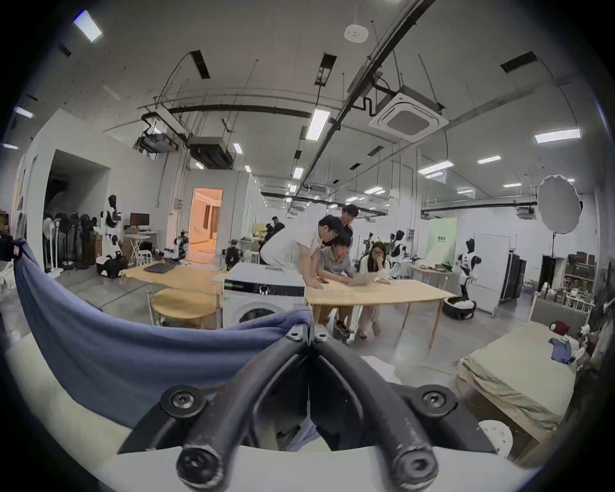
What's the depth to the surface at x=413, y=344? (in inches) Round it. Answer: 74 inches
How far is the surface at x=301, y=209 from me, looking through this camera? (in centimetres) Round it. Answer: 824 centimetres
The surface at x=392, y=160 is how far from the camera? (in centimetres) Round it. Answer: 600 centimetres
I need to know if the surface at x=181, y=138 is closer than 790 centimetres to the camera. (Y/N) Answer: Y
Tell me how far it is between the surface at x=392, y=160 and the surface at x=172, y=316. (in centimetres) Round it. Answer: 758 centimetres
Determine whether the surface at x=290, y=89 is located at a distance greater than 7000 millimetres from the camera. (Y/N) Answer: N
